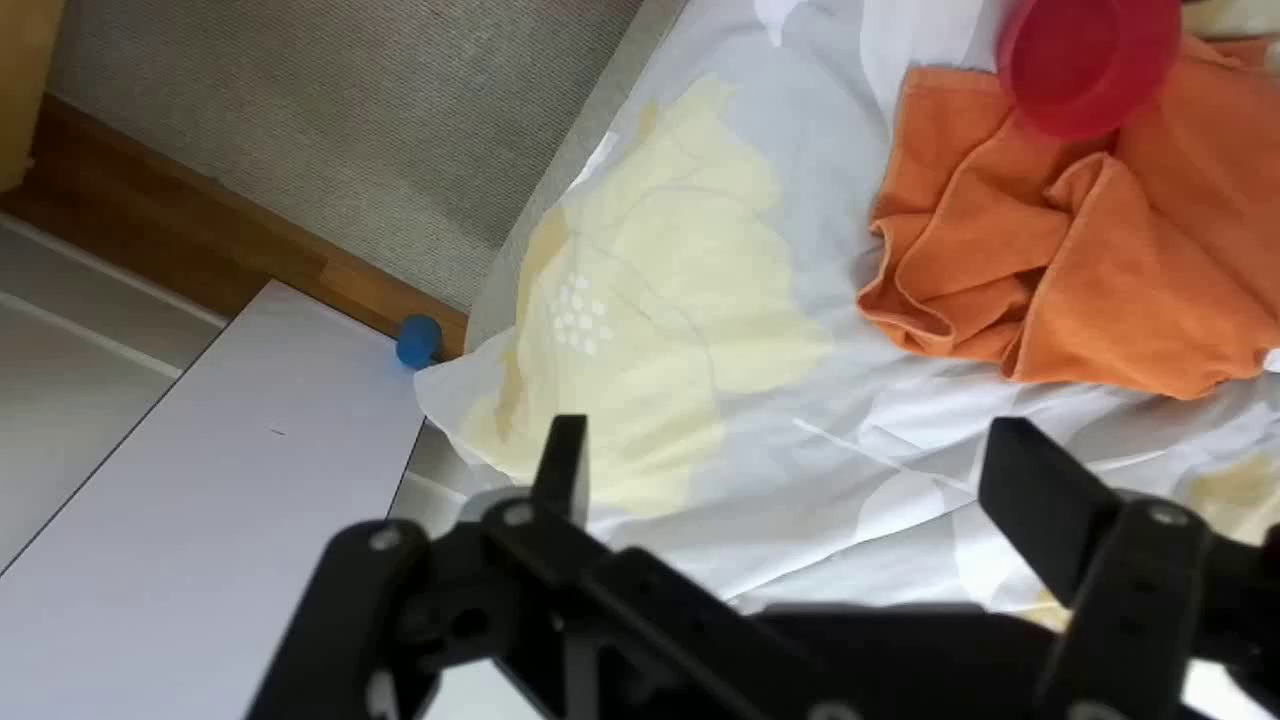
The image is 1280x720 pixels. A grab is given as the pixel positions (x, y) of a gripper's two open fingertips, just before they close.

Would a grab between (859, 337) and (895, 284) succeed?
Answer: Yes

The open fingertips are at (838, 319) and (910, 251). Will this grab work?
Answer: No

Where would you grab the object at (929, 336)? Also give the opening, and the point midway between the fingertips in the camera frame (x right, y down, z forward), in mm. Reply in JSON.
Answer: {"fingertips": [[899, 356], [944, 296]], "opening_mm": 62, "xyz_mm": [232, -30, 616]}

